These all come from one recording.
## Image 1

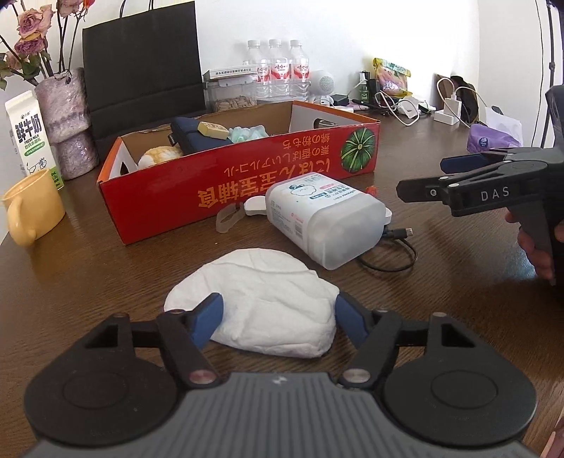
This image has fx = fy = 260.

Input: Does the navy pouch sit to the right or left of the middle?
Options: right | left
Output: left
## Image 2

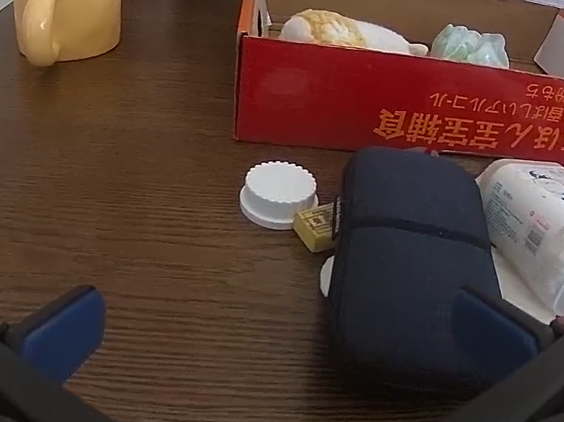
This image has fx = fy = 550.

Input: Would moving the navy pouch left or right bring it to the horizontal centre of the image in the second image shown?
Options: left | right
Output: left
